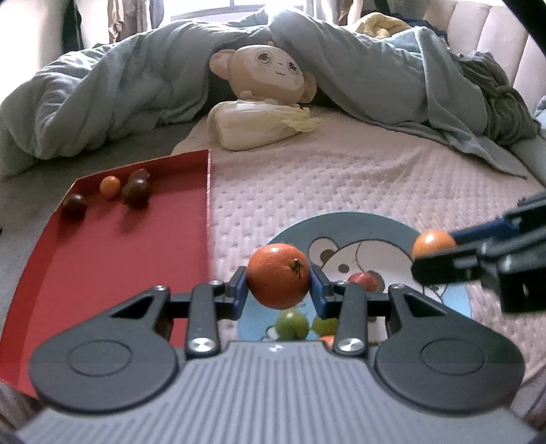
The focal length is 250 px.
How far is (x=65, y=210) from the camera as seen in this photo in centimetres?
26.9

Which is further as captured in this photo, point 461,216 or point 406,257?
point 461,216

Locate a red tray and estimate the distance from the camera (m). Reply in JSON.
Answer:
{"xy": [137, 246], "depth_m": 0.252}

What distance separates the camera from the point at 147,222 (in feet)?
0.920

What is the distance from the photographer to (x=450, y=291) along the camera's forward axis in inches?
7.38

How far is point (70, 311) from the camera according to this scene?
180 mm

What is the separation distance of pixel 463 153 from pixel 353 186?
1.062 feet

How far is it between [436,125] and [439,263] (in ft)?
1.671

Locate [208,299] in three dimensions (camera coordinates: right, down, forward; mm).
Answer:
(-26, 34, 89)

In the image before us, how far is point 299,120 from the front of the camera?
0.431m

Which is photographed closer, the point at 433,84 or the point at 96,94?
the point at 96,94

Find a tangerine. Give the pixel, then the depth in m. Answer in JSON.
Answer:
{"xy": [278, 273], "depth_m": 0.132}

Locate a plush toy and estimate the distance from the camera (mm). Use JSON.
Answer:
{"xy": [270, 73], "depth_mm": 449}

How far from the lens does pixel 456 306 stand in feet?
0.569

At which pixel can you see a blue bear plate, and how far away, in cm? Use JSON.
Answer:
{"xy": [392, 225], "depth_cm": 24.2}

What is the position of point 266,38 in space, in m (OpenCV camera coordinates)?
(-0.025, -0.409, 0.503)

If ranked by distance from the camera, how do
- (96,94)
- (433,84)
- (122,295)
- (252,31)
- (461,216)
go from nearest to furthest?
1. (122,295)
2. (461,216)
3. (96,94)
4. (433,84)
5. (252,31)

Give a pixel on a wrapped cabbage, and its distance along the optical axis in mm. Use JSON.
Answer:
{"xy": [259, 126], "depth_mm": 397}

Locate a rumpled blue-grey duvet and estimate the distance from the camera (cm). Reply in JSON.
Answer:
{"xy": [102, 99], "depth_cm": 38.8}

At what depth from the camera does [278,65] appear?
457 millimetres

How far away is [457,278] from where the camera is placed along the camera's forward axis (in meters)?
0.096

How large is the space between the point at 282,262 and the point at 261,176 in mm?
233

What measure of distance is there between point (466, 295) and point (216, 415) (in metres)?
0.229
